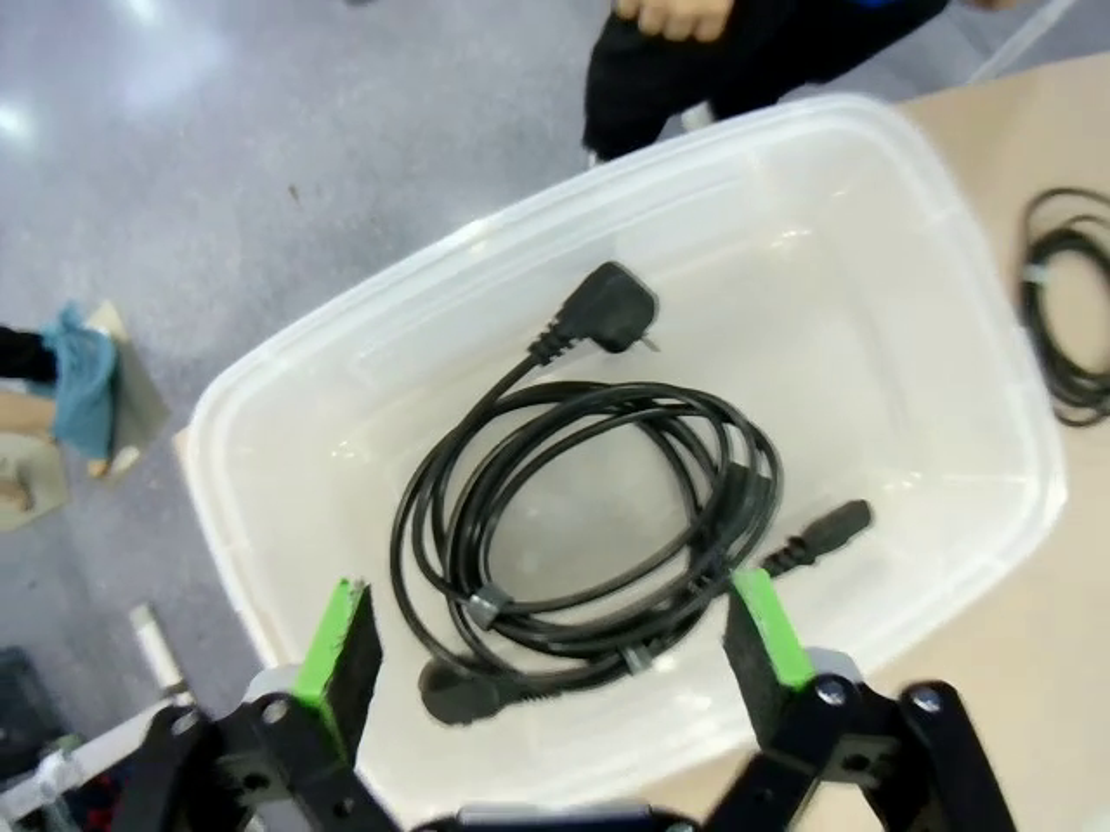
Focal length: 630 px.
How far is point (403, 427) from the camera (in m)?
0.321
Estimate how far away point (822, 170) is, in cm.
24.8
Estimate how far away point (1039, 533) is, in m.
0.203
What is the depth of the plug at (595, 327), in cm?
28.9
